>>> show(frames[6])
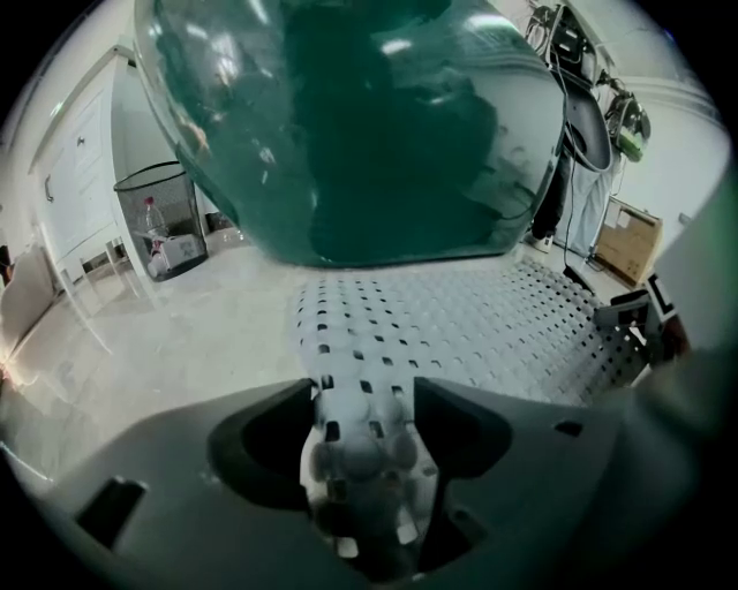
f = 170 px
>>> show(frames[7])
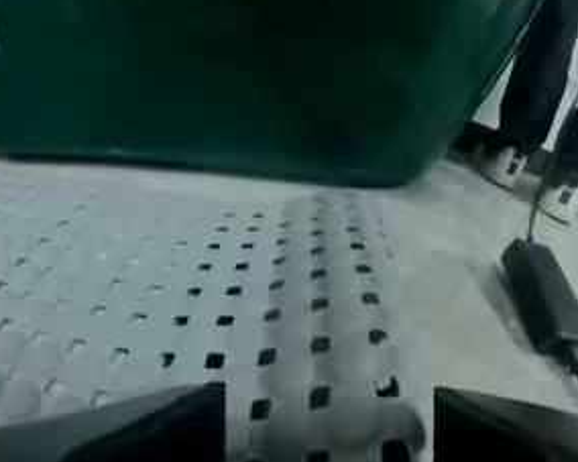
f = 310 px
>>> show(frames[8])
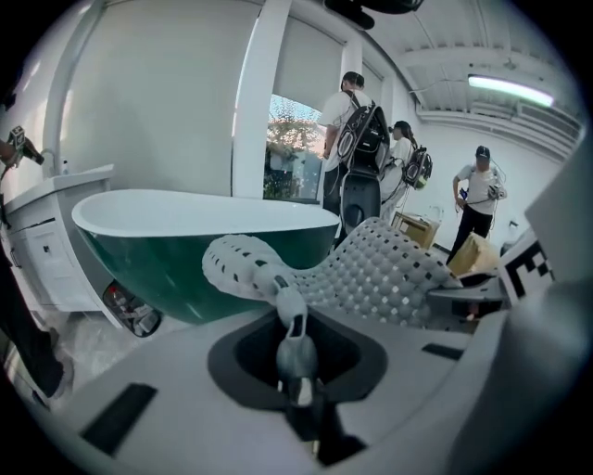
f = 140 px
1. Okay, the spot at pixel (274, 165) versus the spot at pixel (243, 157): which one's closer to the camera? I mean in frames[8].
The spot at pixel (243, 157).
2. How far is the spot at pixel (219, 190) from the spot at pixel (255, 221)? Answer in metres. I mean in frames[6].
0.077 m.
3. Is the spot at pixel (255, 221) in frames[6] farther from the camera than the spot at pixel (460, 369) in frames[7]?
Yes.
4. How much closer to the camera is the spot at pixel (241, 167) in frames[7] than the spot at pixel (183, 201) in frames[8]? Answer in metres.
0.307 m.
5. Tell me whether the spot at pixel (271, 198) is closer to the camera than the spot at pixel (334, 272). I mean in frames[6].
Yes.
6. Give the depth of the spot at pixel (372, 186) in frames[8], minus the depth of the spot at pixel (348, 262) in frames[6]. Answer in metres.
0.552 m.
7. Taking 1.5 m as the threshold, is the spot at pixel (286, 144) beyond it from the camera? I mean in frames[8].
No.
